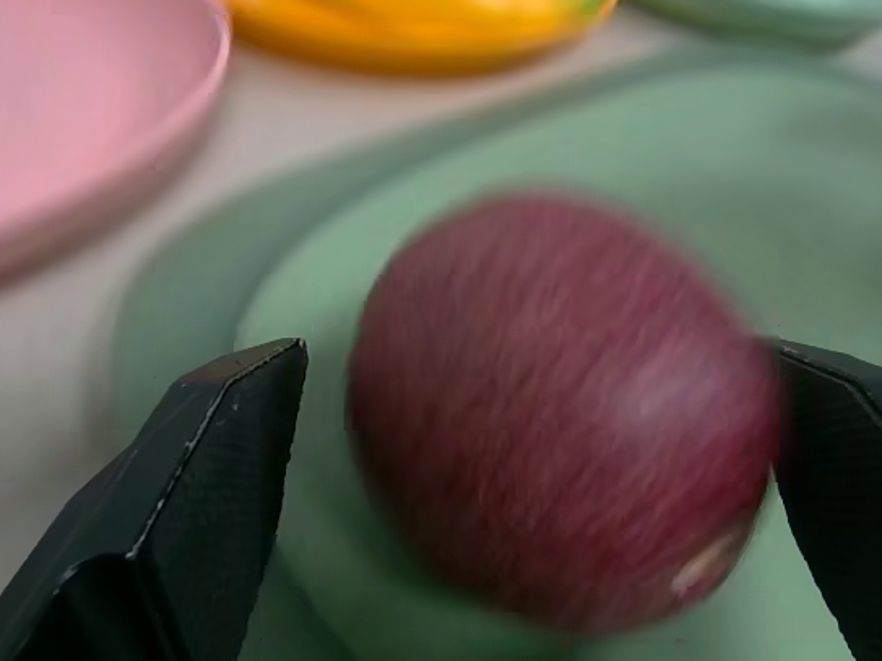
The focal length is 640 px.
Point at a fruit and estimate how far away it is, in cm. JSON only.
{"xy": [562, 406], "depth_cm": 7.2}
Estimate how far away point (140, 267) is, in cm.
14.3
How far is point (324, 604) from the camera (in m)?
0.091
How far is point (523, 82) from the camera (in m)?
0.239
